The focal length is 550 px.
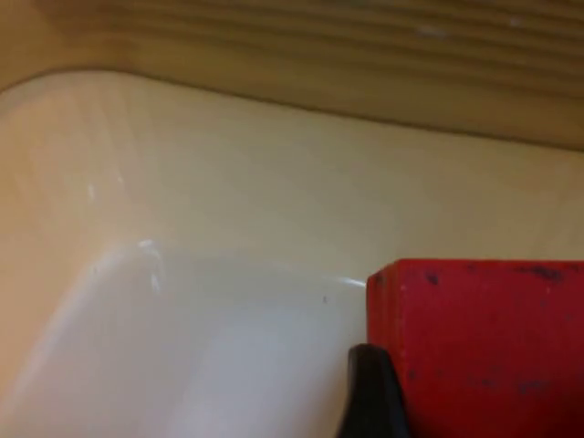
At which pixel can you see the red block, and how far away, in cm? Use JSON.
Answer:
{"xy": [484, 347], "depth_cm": 8.9}

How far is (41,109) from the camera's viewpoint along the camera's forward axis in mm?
266

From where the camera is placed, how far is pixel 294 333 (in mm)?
317

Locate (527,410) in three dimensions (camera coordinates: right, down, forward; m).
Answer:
(0.036, 0.027, 0.086)

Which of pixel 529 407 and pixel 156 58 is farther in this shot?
pixel 156 58

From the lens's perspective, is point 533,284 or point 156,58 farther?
point 156,58

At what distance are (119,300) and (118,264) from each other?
0.081ft

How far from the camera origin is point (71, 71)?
0.266m

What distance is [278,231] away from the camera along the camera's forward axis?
322mm

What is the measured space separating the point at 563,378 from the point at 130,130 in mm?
259

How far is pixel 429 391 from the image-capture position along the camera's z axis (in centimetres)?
9.0

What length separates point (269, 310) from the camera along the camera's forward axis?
0.327 metres

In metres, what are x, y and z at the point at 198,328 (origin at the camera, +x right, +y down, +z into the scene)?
(-0.053, 0.054, 0.320)

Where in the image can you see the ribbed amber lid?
[318, 46]

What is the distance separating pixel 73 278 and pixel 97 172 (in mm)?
67

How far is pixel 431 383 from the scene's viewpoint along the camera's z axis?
0.090 m

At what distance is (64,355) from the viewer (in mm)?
310

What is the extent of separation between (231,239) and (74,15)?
147 mm

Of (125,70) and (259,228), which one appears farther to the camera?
(259,228)
